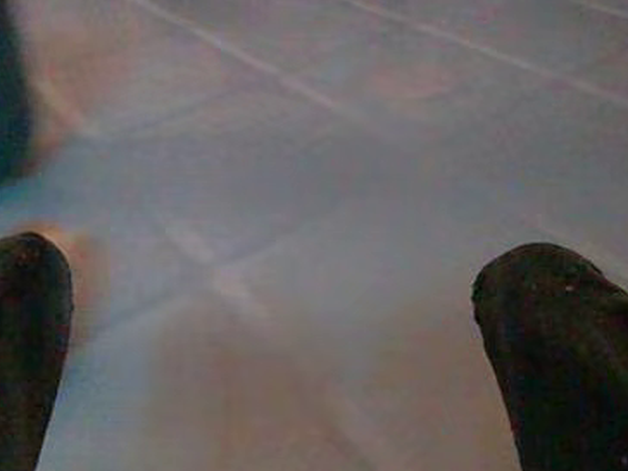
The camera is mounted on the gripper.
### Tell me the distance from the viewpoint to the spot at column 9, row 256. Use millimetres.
84 mm

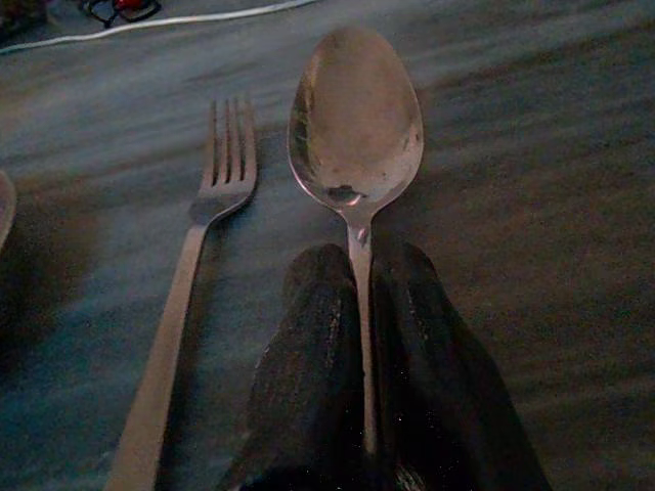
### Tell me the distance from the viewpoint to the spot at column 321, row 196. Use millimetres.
124 mm

